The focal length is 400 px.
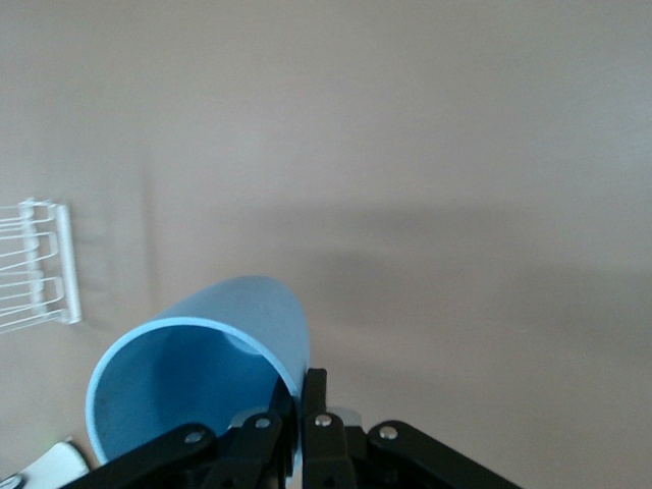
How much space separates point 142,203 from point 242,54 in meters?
0.298

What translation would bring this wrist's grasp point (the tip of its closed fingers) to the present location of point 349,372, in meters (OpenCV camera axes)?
(0.037, 0.097, 0.327)

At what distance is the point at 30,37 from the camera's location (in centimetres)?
70.5

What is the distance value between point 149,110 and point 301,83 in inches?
10.81

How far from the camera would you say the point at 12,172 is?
81.6 cm

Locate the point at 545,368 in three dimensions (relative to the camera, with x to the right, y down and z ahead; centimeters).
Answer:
(21.2, 11.9, 38.1)

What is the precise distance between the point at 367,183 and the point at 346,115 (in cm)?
7.9

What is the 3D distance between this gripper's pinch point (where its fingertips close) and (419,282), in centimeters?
28.7

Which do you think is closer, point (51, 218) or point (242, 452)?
point (242, 452)

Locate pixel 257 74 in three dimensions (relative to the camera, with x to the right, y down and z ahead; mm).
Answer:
(-88, -211, 484)

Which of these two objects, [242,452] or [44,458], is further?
[44,458]

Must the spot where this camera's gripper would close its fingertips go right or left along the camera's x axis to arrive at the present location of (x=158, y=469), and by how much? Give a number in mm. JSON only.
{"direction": "left", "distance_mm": 31}

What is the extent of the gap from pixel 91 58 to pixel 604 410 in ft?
2.739

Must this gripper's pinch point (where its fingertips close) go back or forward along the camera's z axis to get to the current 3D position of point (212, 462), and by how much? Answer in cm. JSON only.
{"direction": "back", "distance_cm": 5.8}

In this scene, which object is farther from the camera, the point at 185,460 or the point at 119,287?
the point at 119,287

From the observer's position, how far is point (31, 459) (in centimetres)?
102.6

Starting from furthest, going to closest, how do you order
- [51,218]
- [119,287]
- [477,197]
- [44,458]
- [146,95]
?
[44,458], [51,218], [119,287], [146,95], [477,197]

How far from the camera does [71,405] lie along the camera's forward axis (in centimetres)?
87.1

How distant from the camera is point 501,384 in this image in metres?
0.404

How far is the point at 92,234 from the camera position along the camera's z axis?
0.720m

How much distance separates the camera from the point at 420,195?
1.350 ft

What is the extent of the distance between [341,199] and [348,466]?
381 mm

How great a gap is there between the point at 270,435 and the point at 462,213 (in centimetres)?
33.2

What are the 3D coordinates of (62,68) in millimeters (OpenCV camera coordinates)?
(-461, -307, 676)

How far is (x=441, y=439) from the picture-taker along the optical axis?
0.445 m

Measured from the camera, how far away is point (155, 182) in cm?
61.2

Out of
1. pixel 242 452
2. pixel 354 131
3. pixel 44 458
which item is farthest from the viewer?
pixel 44 458
